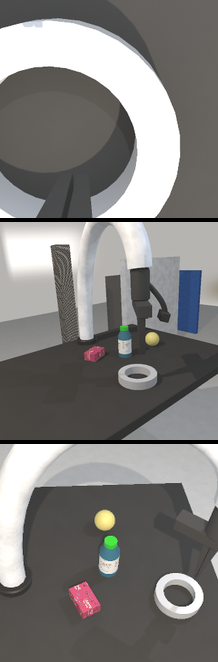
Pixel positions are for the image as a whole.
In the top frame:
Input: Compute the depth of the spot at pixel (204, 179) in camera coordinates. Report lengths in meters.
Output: 0.200 m
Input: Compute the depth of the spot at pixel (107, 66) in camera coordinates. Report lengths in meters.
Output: 0.162 m
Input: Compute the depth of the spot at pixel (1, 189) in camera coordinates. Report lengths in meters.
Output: 0.192 m
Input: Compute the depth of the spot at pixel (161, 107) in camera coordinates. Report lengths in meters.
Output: 0.166 m
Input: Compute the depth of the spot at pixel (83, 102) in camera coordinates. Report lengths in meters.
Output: 0.191 m
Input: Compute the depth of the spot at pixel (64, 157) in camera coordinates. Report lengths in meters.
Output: 0.199 m
